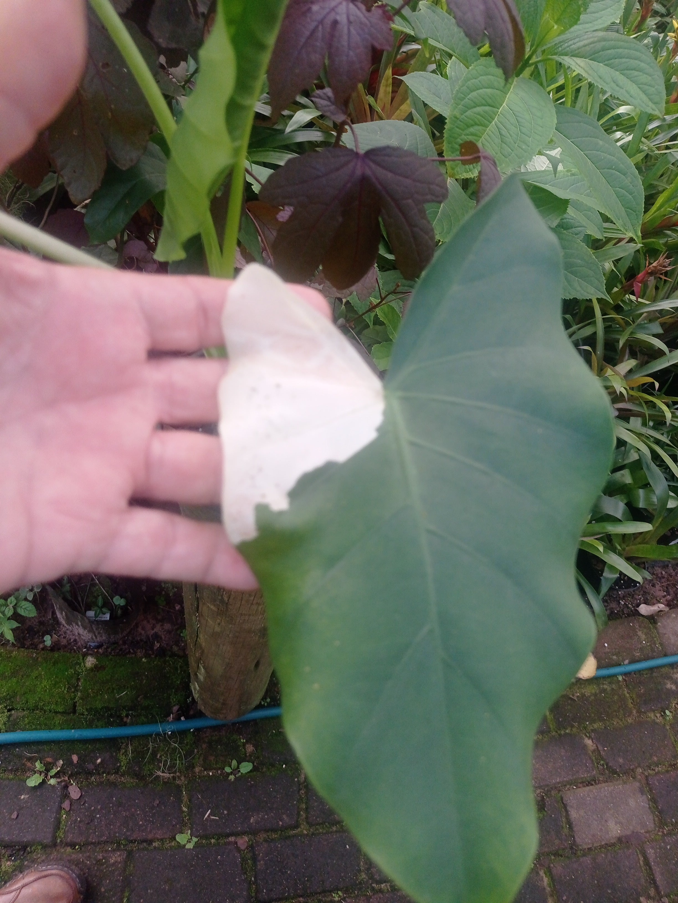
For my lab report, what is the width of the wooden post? 86 mm
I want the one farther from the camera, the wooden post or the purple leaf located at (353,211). the wooden post
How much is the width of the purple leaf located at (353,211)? 121 mm
